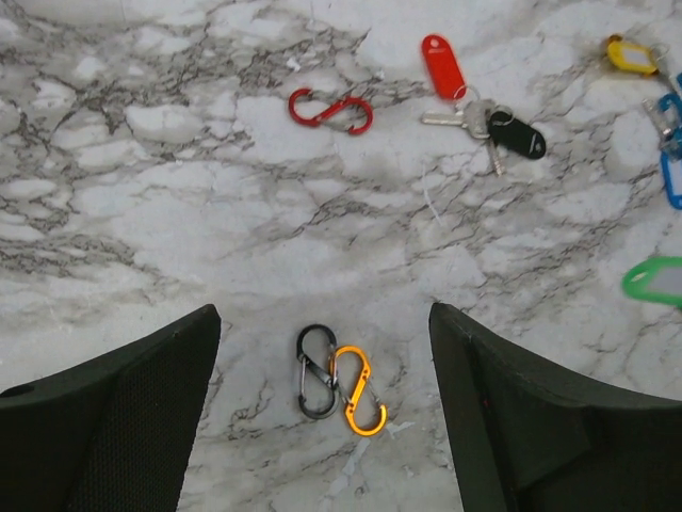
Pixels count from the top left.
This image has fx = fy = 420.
side offset from the jaws to the keys near 469,118 (centimetres; use signs: + is left) = -9
the red tag near 444,66 side relative to gripper (left/right) = right
the black tag near 519,134 left-right relation to gripper = right
the keys near 469,118 approach depth from the gripper tips (centimetres) = 16
axial distance tip to the black tag near 519,134 (centimetres) = 16
sideways alignment to the yellow tag near 629,56 (centimetres; use signs: + is left) = -22
range to the green tag near 652,280 from gripper tips (centimetres) = 27
